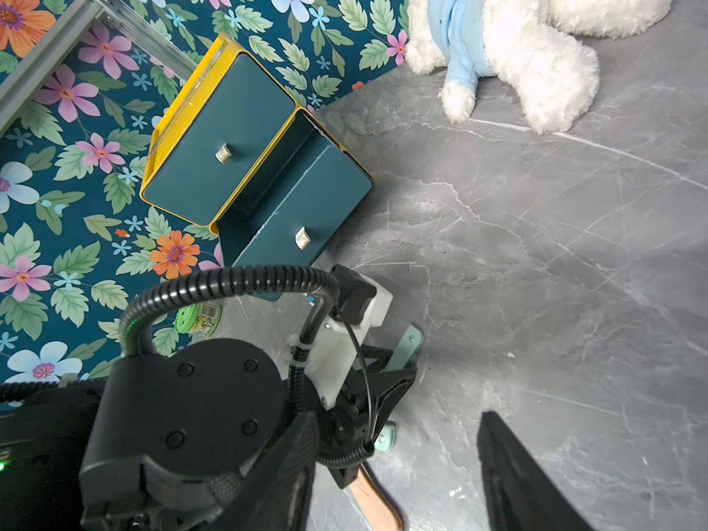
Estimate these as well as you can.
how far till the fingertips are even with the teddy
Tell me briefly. 30.3cm in the pointing direction.
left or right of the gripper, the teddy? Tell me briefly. Going by the photo, right.
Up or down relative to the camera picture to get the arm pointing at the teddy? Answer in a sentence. Shift up, then it points at the teddy.
